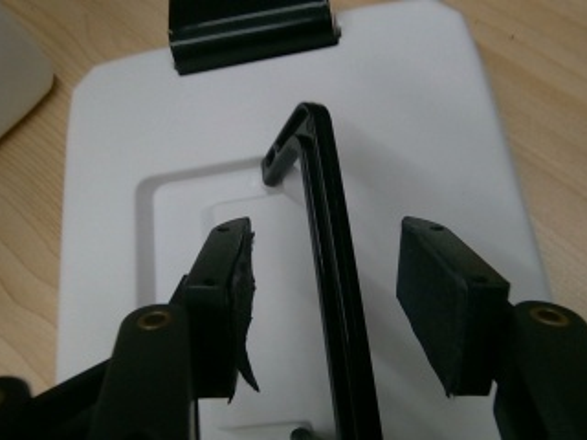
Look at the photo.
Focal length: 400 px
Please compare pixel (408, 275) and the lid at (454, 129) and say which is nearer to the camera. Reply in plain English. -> Looking at pixel (408, 275) and the lid at (454, 129), what sits nearer the lens is pixel (408, 275).
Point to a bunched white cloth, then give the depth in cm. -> This image doesn't seem to have a bunched white cloth in it.
